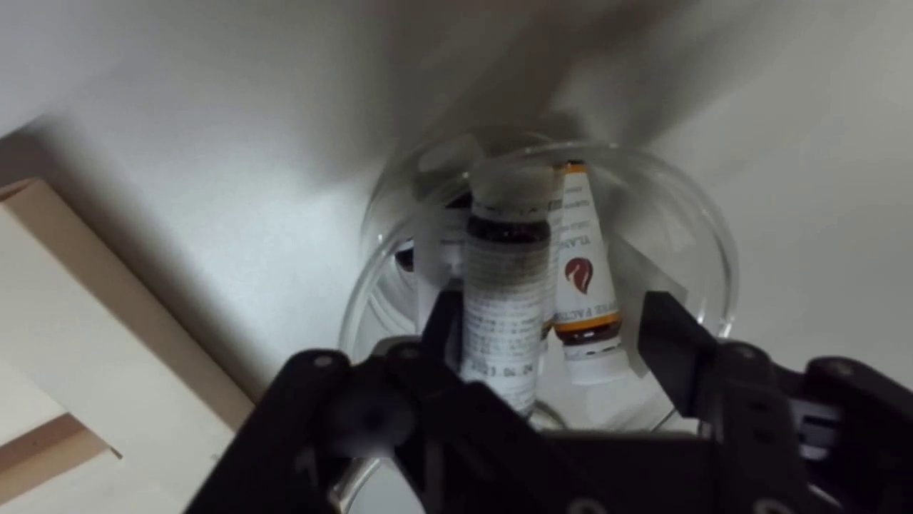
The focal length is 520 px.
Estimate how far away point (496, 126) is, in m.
0.192
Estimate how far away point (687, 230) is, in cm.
22.9
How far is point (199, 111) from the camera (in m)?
0.167
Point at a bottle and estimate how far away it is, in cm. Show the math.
Position in the image: (508, 233)
Edge pixels: (464, 285), (543, 291)
Apparent size = √((543 - 464)² + (291 - 285)²) = 79 px
Actual size ≈ 2.2 cm
Depth = focal length · actual size / apparent size = 520 · 2.2 / 79 = 14.5 cm
